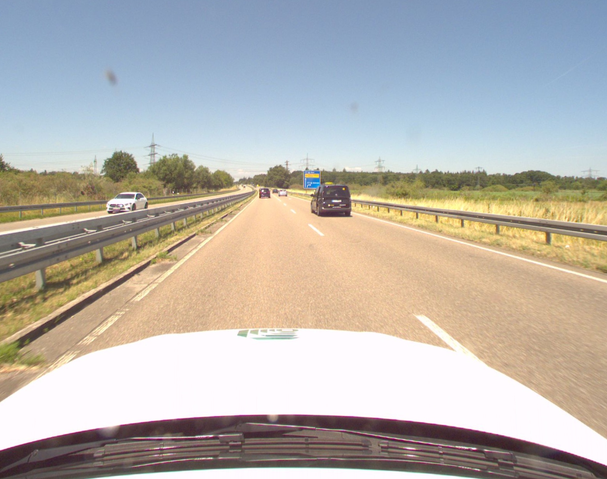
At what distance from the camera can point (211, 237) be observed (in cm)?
1162

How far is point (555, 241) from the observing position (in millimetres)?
10012

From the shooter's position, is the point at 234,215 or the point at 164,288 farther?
the point at 234,215

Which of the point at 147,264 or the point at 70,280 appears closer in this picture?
the point at 70,280

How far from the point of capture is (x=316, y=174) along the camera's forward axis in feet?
243

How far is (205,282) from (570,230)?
316 inches

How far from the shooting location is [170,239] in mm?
10137

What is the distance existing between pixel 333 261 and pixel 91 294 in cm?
465

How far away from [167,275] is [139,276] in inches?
20.5

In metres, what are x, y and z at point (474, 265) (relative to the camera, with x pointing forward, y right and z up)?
(7.82, 3.25, -0.43)

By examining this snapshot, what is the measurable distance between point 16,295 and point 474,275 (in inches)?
277

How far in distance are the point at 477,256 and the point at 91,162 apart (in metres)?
53.9

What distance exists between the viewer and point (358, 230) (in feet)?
45.0

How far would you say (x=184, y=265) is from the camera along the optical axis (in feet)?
24.7

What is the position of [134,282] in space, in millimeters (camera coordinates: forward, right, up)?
(6079, -2824, -698)

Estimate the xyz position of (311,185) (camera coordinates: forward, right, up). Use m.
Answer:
(74.38, 1.08, 10.73)

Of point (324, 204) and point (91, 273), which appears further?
point (324, 204)

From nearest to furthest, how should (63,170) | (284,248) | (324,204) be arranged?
(284,248) < (324,204) < (63,170)

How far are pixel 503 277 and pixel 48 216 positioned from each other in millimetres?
22530

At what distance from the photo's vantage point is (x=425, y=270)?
7.29 metres

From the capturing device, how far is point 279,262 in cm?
779

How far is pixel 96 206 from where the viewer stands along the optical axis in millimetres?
31043

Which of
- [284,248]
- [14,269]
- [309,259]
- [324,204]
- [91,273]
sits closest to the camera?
[14,269]
